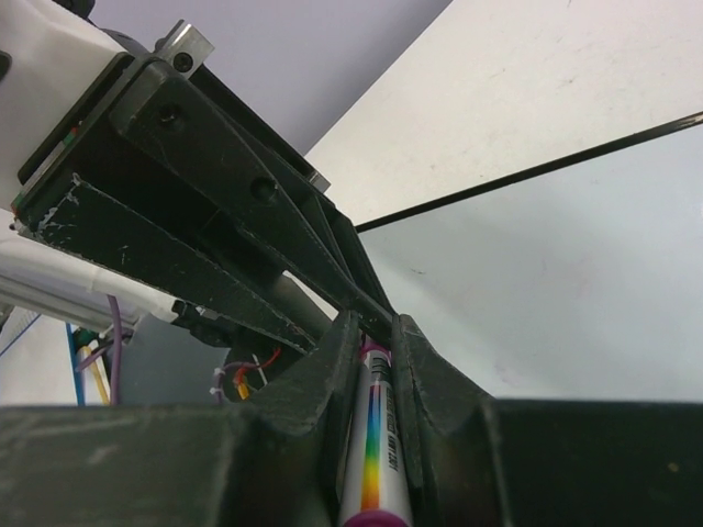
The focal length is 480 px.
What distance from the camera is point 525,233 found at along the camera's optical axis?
29.1 centimetres

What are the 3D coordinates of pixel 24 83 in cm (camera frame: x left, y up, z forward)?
(8.6, 4.7, 13.0)

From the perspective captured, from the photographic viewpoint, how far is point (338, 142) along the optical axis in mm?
723

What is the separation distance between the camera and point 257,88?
0.726 meters

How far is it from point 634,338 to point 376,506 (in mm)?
248

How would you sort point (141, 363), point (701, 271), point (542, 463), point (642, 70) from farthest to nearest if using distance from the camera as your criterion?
point (141, 363), point (642, 70), point (701, 271), point (542, 463)

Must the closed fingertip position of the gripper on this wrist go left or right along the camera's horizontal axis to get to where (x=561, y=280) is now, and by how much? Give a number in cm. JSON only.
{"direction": "right", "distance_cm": 12.1}

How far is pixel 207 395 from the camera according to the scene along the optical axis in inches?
25.62

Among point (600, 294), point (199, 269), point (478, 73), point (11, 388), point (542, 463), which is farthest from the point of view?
point (11, 388)

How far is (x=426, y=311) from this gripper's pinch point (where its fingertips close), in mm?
192

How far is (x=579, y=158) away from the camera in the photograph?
266 millimetres

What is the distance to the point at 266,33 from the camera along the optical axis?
2.251 feet

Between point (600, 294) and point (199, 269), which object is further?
point (600, 294)

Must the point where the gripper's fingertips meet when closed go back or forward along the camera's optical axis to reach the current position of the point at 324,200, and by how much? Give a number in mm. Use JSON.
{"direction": "forward", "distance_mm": 44}

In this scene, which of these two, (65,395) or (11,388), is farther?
(11,388)

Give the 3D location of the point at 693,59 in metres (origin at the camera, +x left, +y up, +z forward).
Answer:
(-0.337, 0.201, 0.441)

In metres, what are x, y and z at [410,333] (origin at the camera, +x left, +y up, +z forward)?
(-0.015, -0.018, 0.119)

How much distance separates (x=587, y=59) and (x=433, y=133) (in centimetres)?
19.6

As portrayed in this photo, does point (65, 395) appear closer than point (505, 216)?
No

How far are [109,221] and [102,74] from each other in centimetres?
4.1

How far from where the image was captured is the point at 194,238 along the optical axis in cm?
15.6

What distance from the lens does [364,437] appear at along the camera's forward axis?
8.7 centimetres

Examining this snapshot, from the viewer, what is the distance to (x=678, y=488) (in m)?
0.028

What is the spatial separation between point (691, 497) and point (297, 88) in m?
0.787

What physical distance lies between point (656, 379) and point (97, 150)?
28.6cm

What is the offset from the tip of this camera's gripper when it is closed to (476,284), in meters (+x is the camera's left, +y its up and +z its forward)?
(-0.076, 0.004, 0.163)

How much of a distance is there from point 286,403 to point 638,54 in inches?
22.35
